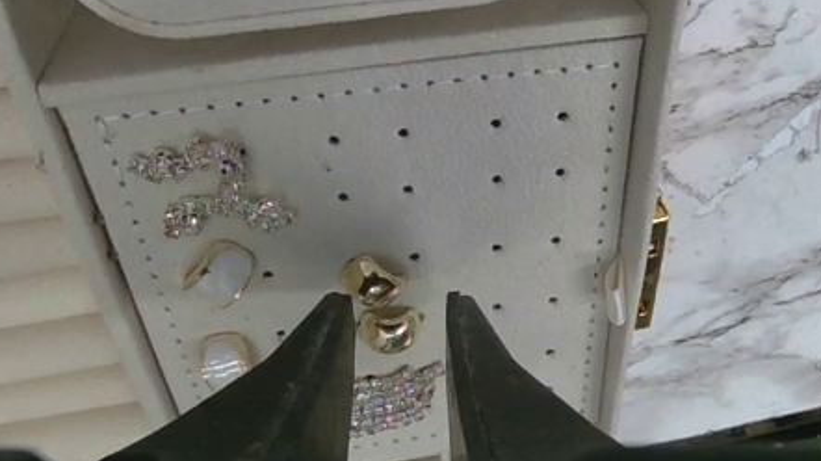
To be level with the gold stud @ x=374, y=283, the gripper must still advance 0.8 centimeters.
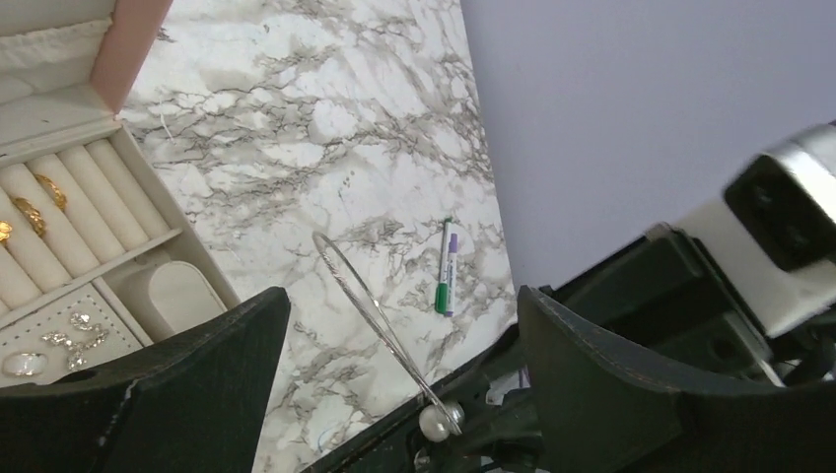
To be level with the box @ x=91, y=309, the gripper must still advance 2.8 centimeters.
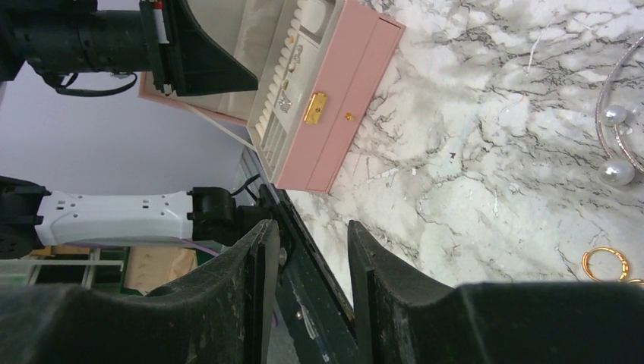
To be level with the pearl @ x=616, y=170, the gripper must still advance 3.8 centimeters.
